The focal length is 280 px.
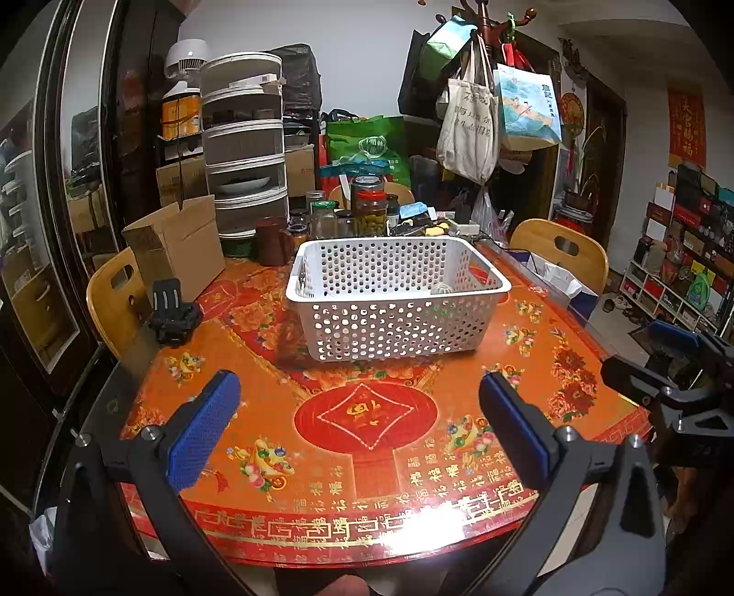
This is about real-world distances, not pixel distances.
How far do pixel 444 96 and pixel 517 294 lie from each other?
30.73 inches

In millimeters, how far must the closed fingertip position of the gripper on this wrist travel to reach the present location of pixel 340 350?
259

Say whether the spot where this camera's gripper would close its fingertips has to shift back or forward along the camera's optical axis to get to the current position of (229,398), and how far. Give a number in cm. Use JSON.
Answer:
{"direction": "back", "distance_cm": 3.2}

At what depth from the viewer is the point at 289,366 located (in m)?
0.405

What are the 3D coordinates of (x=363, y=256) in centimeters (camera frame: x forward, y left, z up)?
(52.3, -0.8, 6.4)

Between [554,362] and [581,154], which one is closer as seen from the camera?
[554,362]

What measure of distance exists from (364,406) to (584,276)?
2.580 ft

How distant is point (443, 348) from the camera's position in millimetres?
398

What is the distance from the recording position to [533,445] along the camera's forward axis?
0.062 meters

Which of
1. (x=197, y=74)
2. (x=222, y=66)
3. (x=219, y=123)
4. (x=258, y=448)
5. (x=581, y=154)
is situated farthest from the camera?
(x=581, y=154)

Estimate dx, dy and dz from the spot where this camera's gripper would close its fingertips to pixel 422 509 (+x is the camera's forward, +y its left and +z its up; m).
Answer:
(0.090, -0.065, -0.188)

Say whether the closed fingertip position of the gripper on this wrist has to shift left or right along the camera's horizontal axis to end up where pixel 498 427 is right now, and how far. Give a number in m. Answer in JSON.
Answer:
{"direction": "right", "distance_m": 0.051}

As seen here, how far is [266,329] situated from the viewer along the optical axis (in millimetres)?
480

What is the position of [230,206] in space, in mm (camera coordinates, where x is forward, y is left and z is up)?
(672, 341, 224)

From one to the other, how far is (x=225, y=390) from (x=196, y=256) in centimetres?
55.9

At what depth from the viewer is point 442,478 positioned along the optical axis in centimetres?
25.0

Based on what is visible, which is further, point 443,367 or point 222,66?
point 222,66

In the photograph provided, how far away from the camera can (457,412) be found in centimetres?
32.8

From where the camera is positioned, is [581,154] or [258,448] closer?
[258,448]

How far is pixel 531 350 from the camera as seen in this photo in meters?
0.415

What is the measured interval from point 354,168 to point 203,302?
0.897 metres

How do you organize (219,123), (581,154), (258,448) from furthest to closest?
1. (581,154)
2. (219,123)
3. (258,448)

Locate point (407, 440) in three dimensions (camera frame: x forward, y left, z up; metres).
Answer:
(0.297, -0.057, -0.177)

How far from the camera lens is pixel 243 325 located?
48.8cm

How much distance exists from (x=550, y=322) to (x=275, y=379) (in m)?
0.523

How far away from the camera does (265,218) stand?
2.295 ft

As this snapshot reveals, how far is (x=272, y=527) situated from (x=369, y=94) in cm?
170.8
